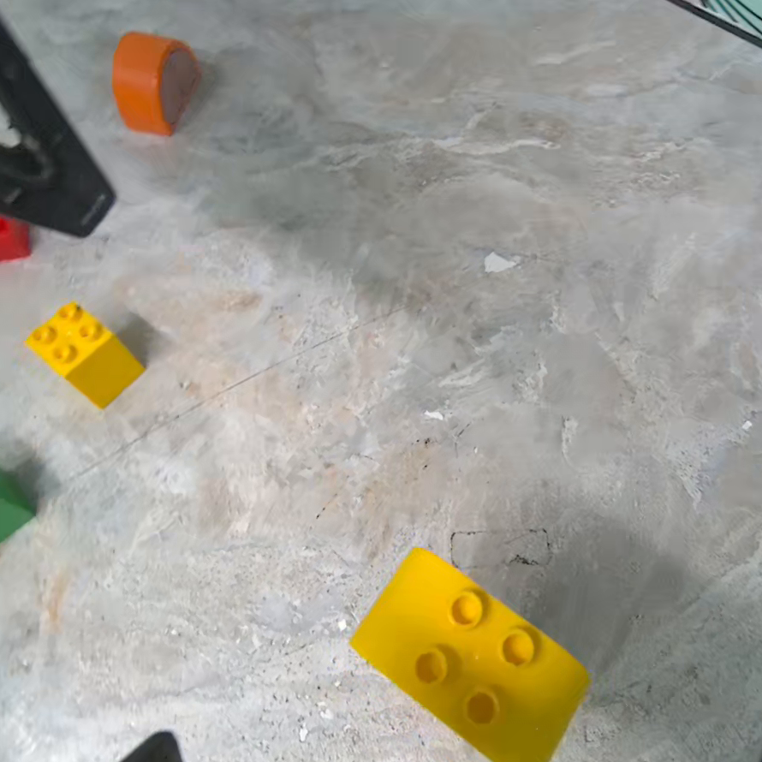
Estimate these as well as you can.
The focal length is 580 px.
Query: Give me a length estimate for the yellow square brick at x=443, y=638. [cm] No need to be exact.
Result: Approx. 6 cm
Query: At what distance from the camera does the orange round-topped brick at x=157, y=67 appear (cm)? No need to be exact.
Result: Approx. 38 cm
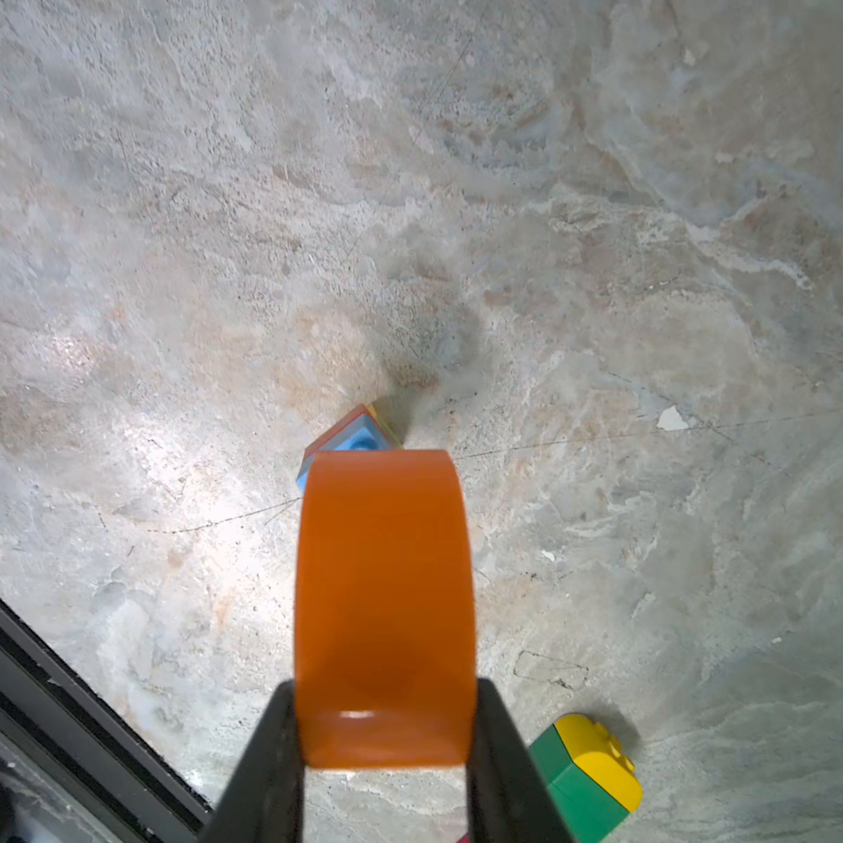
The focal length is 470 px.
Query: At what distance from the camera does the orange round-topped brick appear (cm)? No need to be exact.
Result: Approx. 8 cm
